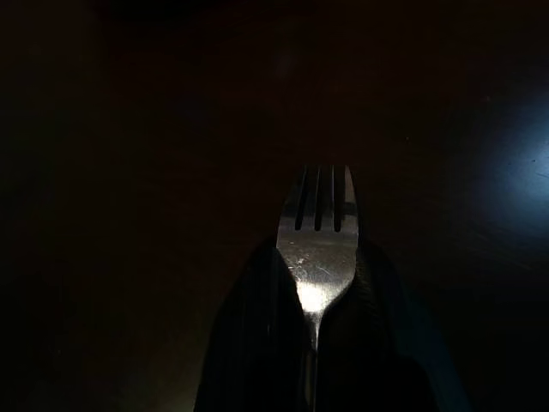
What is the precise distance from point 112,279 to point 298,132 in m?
0.09

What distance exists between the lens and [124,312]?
0.352 feet

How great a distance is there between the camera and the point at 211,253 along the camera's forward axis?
11.4 centimetres

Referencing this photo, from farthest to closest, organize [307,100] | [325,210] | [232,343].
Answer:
[307,100], [325,210], [232,343]

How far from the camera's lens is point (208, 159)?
0.439ft

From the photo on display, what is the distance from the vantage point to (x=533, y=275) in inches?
4.02

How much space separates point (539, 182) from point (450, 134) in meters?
0.03

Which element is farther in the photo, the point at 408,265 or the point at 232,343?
the point at 408,265

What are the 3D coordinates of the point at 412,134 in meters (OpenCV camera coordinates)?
(0.053, -0.025, 0.133)

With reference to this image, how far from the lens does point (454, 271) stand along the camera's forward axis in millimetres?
106

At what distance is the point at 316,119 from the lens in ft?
0.46

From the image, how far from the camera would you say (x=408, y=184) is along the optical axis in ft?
0.40

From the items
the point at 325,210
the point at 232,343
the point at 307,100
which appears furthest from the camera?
the point at 307,100

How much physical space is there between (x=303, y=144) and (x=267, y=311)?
0.08m

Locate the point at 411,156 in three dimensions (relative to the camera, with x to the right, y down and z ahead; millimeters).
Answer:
(50, -16, 127)

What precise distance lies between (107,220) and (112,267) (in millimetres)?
19

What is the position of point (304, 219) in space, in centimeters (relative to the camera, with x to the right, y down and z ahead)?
(0.9, 0.6, 10.2)

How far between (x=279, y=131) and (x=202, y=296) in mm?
70

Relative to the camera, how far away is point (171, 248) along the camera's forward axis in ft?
0.38

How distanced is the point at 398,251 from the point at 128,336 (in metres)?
0.09

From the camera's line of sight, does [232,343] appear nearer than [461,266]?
Yes

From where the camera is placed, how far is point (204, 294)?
10.8 cm
